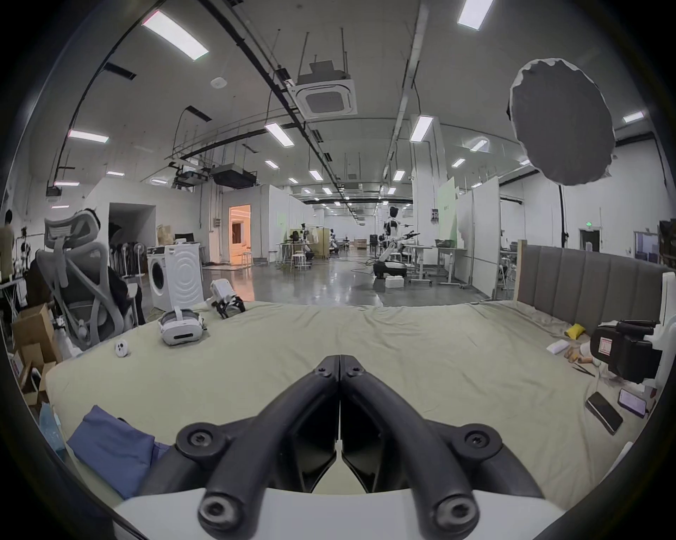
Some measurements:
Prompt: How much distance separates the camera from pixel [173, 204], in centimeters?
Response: 526.6 cm

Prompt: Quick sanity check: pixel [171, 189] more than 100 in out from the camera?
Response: yes

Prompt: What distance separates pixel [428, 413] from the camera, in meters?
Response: 0.314 m

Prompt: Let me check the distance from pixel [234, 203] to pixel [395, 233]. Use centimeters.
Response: 613.1 cm

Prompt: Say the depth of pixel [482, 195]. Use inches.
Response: 96.8 in

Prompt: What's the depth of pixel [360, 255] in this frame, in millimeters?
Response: 6899 mm

